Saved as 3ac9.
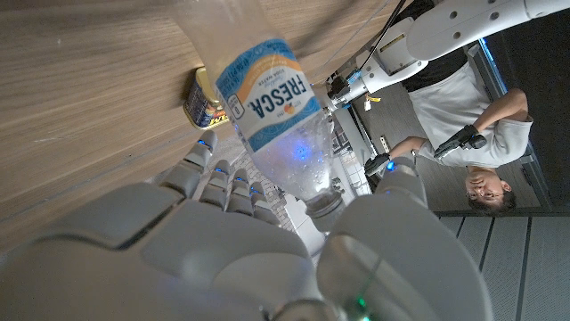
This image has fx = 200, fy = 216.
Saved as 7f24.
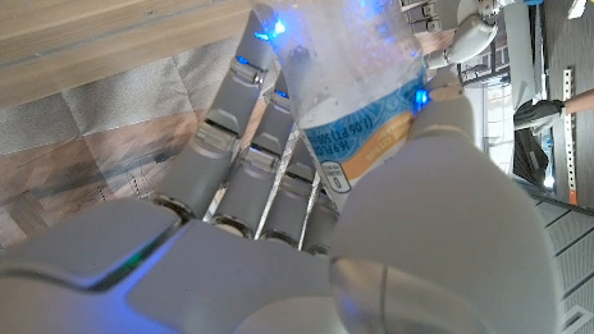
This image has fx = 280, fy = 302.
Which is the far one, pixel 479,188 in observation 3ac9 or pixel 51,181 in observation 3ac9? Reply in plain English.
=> That's pixel 479,188 in observation 3ac9.
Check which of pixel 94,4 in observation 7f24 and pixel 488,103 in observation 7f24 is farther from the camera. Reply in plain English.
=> Pixel 488,103 in observation 7f24, it's more distant.
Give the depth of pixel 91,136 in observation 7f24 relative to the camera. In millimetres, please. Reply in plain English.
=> Roughly 660 millimeters from the viewpoint.
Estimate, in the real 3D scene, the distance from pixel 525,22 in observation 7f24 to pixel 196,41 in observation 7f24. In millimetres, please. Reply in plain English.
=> roughly 2028 millimeters
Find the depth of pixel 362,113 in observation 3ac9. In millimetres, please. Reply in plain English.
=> Approximately 2110 millimeters.
